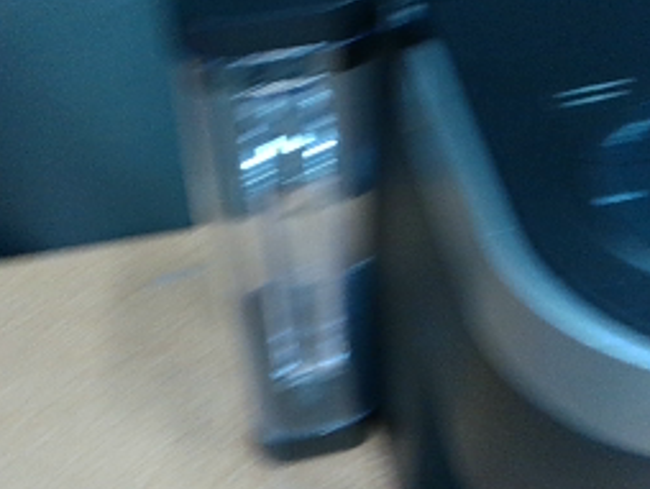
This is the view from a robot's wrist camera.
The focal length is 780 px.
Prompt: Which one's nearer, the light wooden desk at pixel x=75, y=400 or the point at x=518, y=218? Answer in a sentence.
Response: The point at x=518, y=218 is in front.

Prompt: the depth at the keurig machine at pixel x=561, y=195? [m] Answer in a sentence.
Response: It's 0.195 metres away.

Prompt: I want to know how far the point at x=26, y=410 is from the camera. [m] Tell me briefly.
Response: Maybe 0.528 metres.

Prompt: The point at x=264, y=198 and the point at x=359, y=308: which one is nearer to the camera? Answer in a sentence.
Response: It looks like the point at x=264, y=198 is nearer.

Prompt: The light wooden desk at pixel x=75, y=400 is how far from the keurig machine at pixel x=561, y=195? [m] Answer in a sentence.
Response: It comes to 0.420 metres.

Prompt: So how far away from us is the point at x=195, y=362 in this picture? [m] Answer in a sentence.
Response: It's 0.543 metres away.

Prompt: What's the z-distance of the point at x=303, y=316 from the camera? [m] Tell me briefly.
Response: Looks like 0.323 metres.

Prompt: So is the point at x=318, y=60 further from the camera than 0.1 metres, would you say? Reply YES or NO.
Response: YES.

